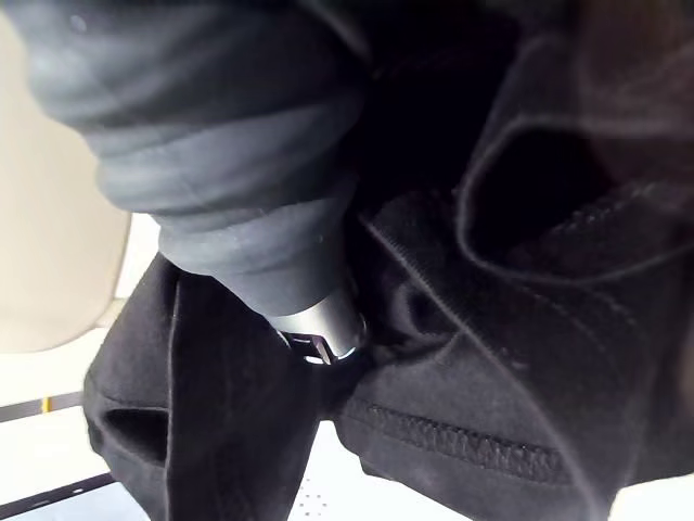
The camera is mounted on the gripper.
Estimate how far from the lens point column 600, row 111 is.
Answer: about 6.4 centimetres
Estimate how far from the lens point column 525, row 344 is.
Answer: about 7.0 centimetres
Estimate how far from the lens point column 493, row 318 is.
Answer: about 7.1 centimetres
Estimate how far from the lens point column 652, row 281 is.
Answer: about 6.6 centimetres
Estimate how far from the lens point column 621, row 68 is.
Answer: about 6.1 centimetres
